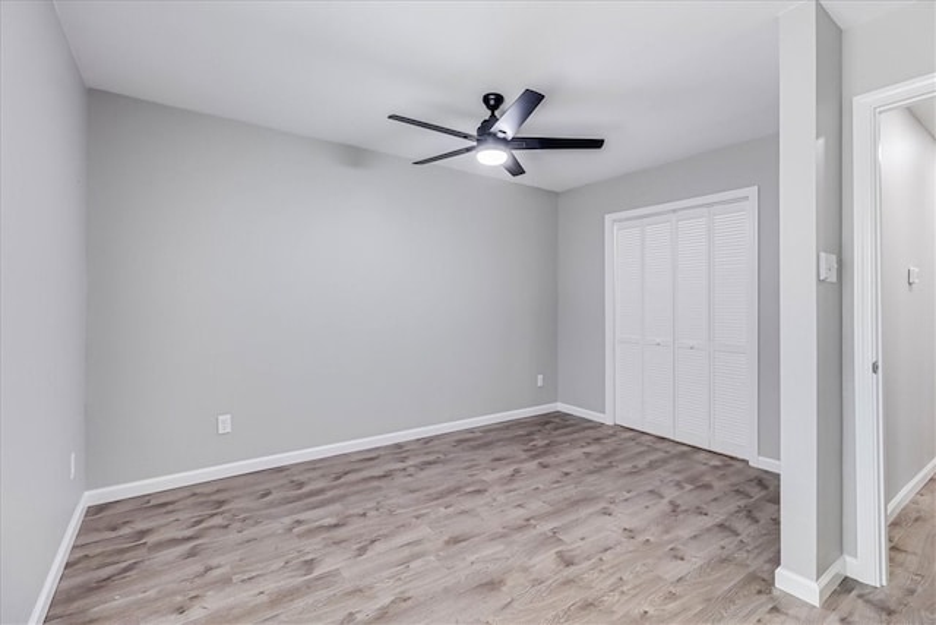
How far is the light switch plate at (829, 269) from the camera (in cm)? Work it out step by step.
Edges: (828, 252), (828, 282)
Real span ~ 12.8 cm
Span in the image = 282 - 252 = 30 px
Focal length ~ 440 px
Distance = focal length * real span / span in the image = 440 * 12.8 / 30 = 187.7 cm
